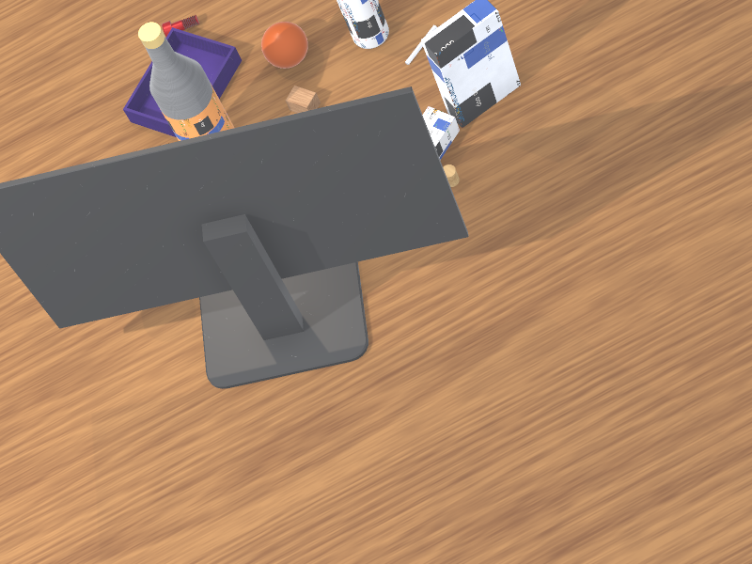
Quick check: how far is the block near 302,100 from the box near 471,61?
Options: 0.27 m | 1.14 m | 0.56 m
0.27 m
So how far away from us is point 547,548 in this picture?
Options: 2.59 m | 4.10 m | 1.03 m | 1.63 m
2.59 m
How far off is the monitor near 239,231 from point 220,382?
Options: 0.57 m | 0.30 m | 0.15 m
0.30 m
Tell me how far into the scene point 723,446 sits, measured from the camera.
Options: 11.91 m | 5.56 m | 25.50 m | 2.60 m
2.60 m
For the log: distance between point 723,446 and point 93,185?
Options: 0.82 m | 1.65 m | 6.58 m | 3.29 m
0.82 m
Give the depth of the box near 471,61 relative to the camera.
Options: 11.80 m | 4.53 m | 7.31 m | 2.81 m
2.81 m
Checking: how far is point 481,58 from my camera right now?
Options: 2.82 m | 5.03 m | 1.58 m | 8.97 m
2.82 m
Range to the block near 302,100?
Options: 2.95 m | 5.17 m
2.95 m
